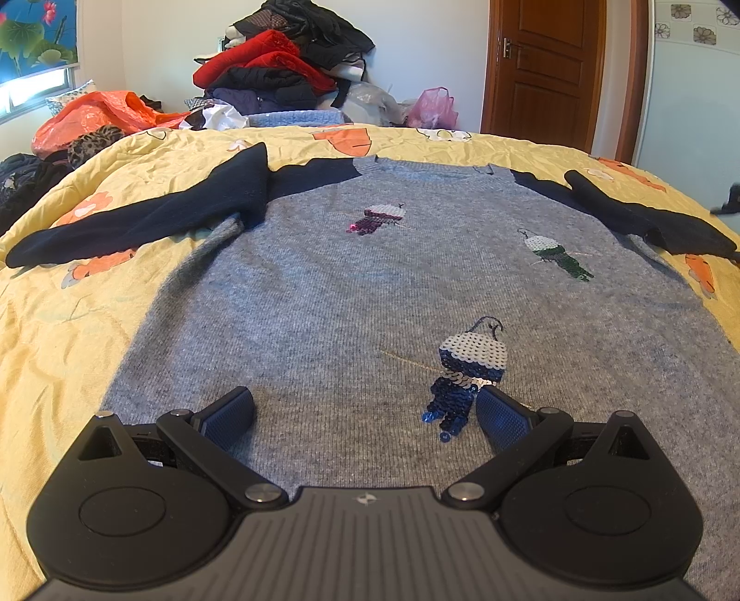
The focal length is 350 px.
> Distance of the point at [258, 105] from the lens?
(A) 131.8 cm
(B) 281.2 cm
A
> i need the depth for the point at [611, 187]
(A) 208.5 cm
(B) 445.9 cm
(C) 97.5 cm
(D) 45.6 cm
D
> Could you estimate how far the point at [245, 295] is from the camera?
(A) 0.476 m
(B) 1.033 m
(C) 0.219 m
C
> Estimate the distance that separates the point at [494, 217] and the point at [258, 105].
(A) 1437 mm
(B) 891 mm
A
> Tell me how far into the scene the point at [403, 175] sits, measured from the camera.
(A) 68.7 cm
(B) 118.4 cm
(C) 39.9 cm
C
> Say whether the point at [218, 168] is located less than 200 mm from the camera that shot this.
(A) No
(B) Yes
A
